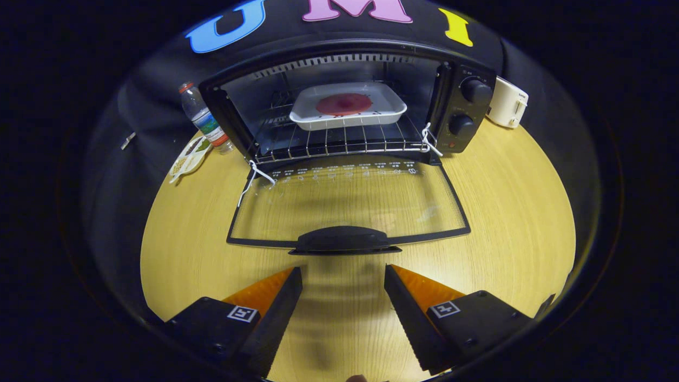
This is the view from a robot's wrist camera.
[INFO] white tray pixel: (389,103)
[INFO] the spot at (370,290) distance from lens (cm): 15.8
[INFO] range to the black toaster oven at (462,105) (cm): 14.8
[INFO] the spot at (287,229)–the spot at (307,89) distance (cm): 25.0
